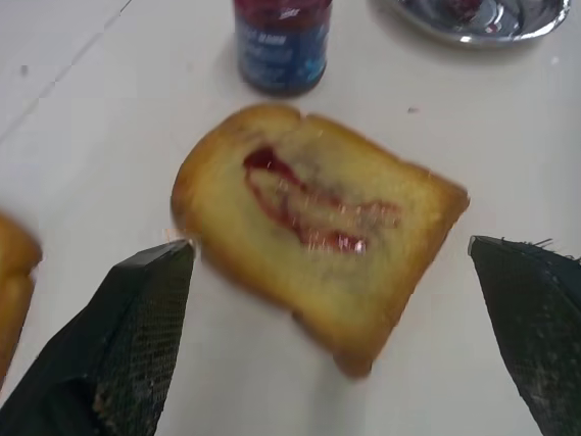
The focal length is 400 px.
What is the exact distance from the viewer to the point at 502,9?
0.306m

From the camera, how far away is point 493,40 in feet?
0.885

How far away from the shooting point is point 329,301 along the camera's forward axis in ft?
0.590

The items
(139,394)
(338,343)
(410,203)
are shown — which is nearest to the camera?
(139,394)

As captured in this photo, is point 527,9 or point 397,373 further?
point 527,9

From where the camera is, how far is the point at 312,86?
265 millimetres

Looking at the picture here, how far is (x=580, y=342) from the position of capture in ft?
0.204

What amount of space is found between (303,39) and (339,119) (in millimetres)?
53

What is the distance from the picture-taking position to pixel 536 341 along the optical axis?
0.241 ft

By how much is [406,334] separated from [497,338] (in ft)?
0.352

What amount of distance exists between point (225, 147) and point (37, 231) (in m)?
0.109

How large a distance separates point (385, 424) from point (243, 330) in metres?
0.075

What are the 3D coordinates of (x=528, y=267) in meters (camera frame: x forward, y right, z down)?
(0.076, 0.046, 0.009)

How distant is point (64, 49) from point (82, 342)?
0.936 feet

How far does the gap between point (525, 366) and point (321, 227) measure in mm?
126

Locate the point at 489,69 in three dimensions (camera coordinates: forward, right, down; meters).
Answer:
(0.281, 0.142, -0.106)

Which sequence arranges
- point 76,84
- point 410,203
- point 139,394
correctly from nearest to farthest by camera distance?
point 139,394 < point 410,203 < point 76,84

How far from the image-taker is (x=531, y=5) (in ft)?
0.988

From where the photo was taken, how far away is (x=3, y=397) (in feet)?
0.582

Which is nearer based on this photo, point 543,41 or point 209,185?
point 209,185

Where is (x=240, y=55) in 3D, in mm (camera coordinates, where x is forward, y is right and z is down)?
(249, -31, -101)

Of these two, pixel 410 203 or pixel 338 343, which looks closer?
pixel 338 343

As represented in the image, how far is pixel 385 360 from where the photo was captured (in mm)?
186
